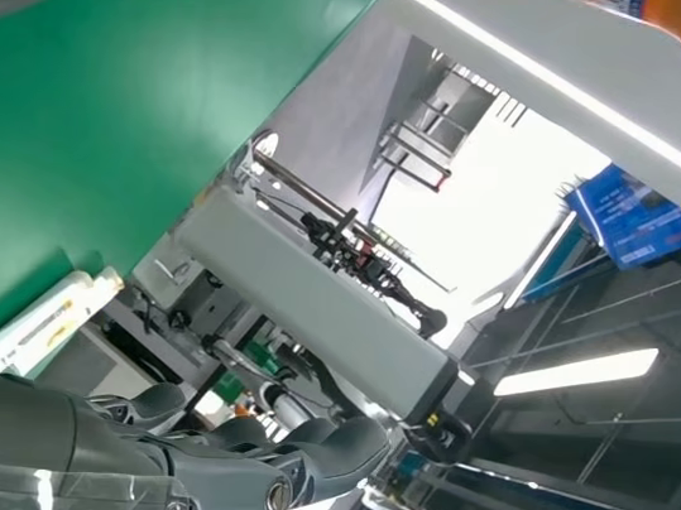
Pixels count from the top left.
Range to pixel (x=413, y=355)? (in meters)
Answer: Roughly 1.574 m.
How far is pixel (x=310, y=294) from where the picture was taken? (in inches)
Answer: Roughly 61.3 in.
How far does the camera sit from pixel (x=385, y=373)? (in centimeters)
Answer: Roughly 155.8 cm.
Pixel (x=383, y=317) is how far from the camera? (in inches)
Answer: Roughly 62.0 in.
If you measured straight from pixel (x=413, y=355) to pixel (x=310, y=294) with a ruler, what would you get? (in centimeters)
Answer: Roughly 33.9 cm.
